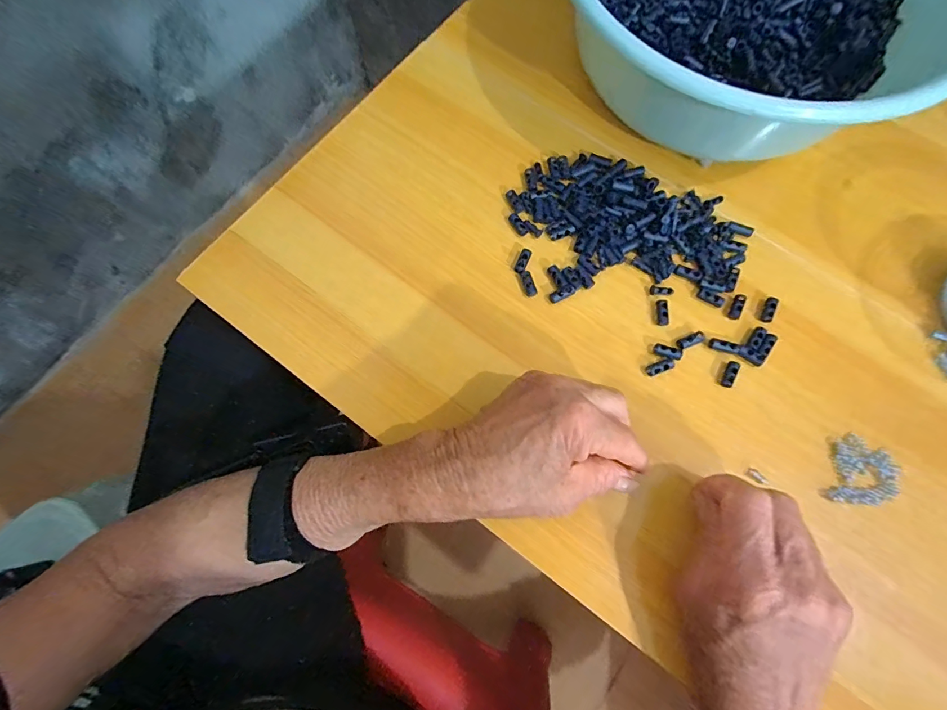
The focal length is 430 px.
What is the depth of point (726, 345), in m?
0.300
